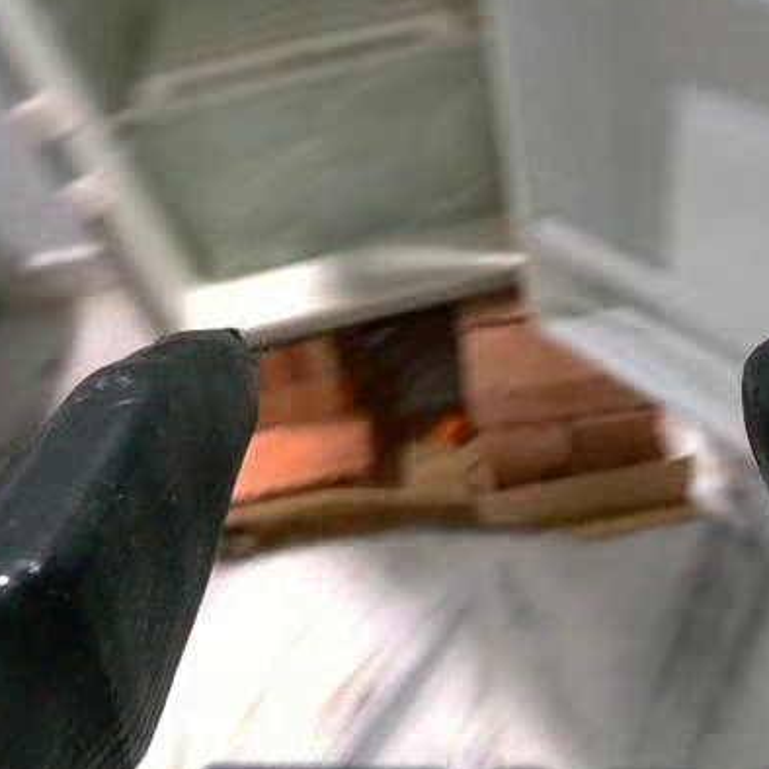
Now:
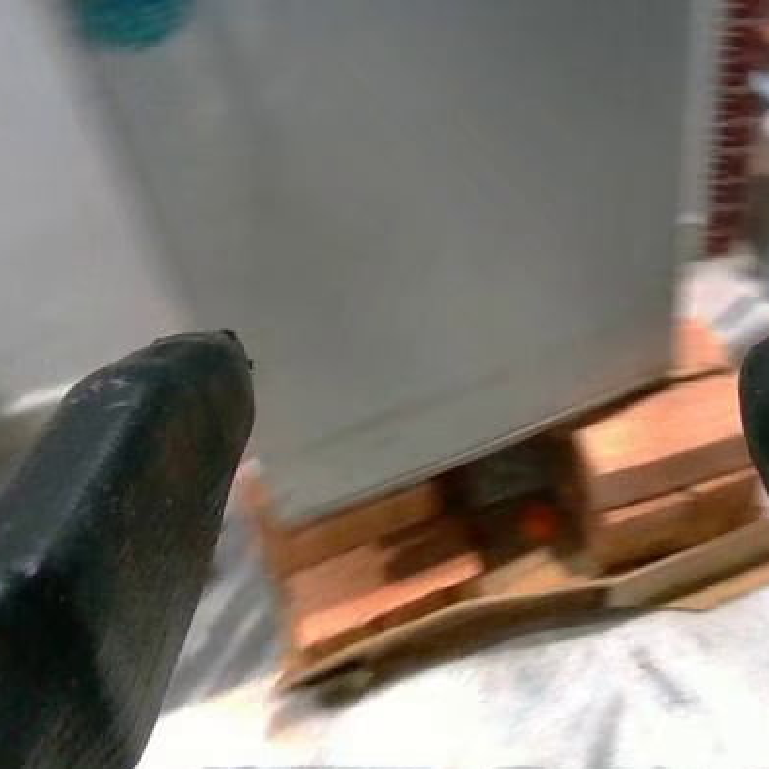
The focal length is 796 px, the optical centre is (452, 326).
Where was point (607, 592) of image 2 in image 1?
[494, 504]
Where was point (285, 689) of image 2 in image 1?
hidden
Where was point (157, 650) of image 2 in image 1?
on the gripper
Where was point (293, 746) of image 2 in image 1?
hidden
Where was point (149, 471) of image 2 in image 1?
on the gripper
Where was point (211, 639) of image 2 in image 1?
hidden
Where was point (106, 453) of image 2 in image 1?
on the gripper
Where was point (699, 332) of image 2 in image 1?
hidden
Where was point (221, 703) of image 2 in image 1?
hidden
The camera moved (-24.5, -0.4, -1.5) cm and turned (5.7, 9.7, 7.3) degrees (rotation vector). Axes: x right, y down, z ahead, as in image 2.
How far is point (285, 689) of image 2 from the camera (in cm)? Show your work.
Same point in image 1: hidden, so can't triangulate
Depth by eye ≈ 86.6 cm
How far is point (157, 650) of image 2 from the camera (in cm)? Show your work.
Same point in image 1: it moves with the camera, so can't triangulate
Depth by eye ≈ 7.6 cm
